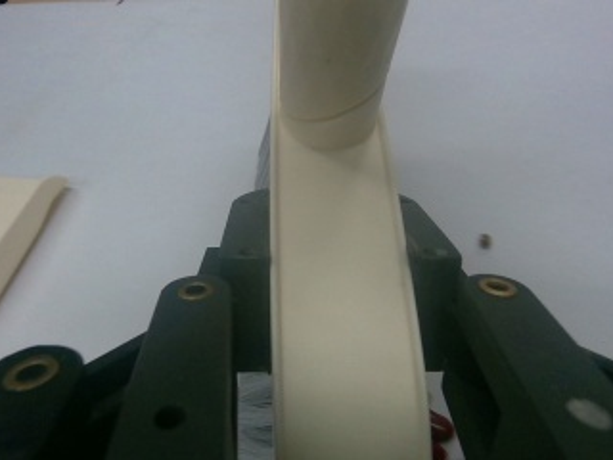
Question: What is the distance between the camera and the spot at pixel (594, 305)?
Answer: Maybe 13.8 centimetres.

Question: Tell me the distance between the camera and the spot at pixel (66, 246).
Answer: 19.6 centimetres.

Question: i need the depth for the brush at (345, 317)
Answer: Somewhere near 7.5 centimetres.

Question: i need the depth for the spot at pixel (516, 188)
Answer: Maybe 16.7 centimetres.

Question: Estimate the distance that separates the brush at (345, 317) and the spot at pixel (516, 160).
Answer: I'd say 13.4 centimetres.

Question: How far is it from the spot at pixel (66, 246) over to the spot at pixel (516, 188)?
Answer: roughly 20.2 centimetres

